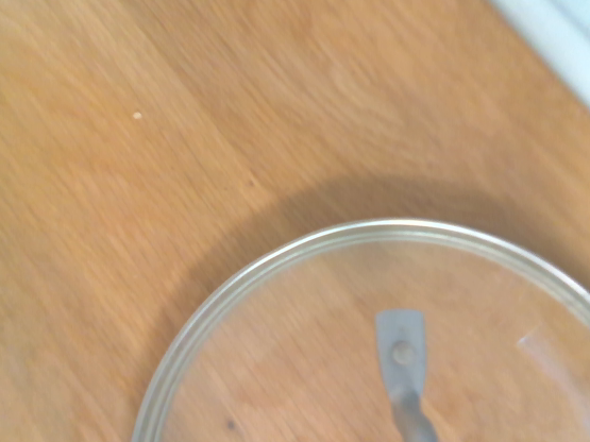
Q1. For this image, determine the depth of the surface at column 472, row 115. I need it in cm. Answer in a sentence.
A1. From where the picture was taken, the surface at column 472, row 115 is about 22.0 centimeters away.

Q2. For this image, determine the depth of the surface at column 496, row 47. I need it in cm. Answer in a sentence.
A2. From where the picture was taken, the surface at column 496, row 47 is about 22.3 centimeters away.

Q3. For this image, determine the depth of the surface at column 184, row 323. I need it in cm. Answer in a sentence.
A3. From where the picture was taken, the surface at column 184, row 323 is about 21.5 centimeters away.

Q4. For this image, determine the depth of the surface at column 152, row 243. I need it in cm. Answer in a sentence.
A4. From where the picture was taken, the surface at column 152, row 243 is about 22.0 centimeters away.

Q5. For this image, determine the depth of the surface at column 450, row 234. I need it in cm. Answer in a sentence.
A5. From where the picture was taken, the surface at column 450, row 234 is about 20.5 centimeters away.

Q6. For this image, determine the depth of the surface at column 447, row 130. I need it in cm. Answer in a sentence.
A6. From where the picture was taken, the surface at column 447, row 130 is about 21.9 centimeters away.

